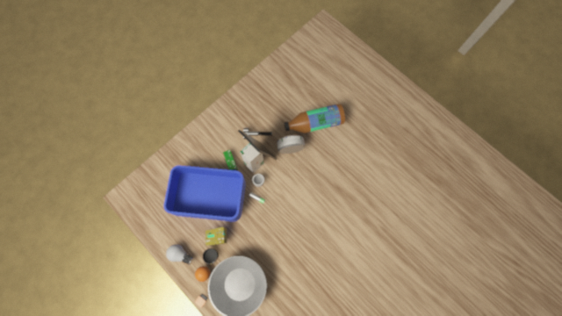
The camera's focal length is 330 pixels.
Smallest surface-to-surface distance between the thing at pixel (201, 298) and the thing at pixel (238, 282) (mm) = 42
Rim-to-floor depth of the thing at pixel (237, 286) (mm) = 59
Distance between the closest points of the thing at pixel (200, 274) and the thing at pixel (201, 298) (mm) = 34
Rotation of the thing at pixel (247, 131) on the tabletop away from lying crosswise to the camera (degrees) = 1
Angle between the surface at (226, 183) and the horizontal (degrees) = 0
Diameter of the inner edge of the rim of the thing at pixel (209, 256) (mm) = 40
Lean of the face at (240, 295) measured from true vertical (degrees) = 89
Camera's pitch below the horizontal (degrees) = 74
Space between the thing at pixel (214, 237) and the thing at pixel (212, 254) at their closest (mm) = 10
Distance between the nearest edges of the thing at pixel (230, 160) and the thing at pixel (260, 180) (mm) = 60
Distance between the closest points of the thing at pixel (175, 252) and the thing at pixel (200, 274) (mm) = 23
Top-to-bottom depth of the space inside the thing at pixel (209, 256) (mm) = 20
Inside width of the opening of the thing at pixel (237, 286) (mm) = 154
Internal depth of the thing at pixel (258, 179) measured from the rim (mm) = 27
